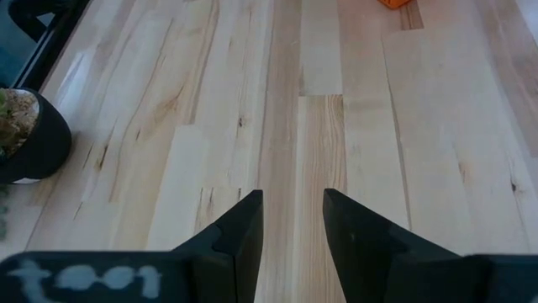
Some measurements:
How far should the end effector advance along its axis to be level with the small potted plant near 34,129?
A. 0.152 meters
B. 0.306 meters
A
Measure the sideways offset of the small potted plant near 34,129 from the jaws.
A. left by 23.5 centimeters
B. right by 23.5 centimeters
A
